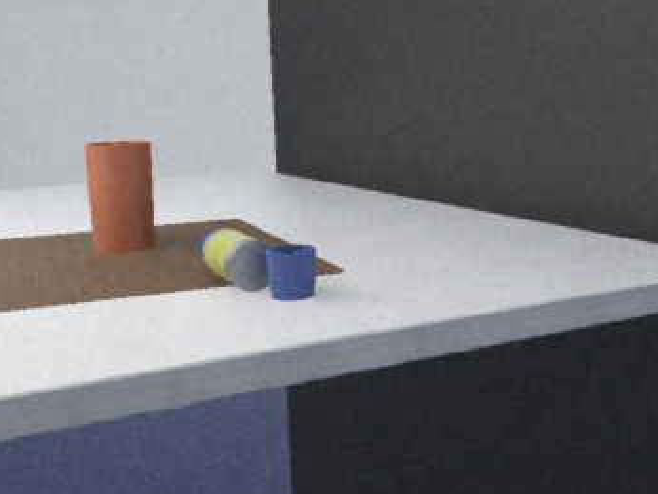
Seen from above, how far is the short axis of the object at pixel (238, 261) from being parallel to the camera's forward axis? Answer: 68 degrees.
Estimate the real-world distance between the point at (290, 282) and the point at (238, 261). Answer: 6.0 cm.
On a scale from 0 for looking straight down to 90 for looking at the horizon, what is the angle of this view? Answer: 80 degrees.
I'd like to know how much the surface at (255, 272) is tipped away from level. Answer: 90 degrees.
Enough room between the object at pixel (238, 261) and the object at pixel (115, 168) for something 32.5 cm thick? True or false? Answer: False.
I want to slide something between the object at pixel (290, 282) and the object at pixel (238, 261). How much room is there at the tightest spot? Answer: 1.3 cm.
